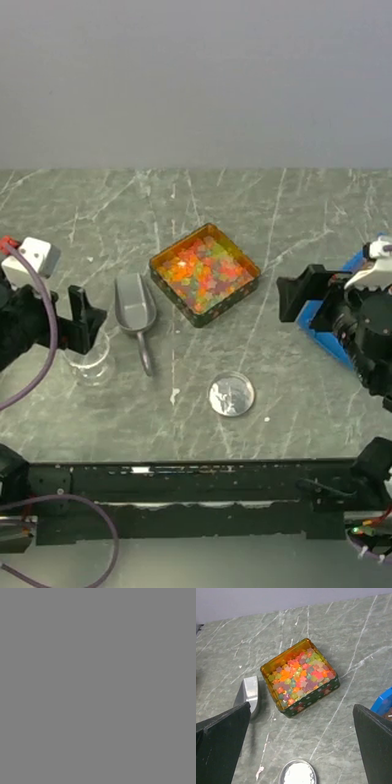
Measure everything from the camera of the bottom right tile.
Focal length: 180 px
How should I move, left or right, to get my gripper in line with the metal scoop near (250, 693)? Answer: left
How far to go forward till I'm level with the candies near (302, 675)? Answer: approximately 26.9 cm
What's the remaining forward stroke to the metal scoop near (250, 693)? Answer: approximately 24.2 cm
